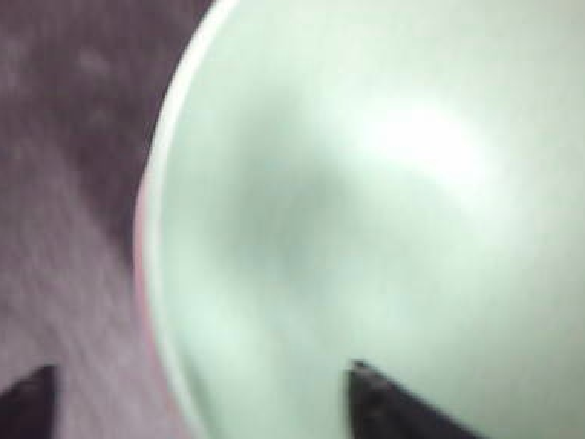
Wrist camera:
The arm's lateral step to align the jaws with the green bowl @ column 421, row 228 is 7.3 cm right.
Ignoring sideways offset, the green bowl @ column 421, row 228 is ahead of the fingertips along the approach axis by 10.5 cm.
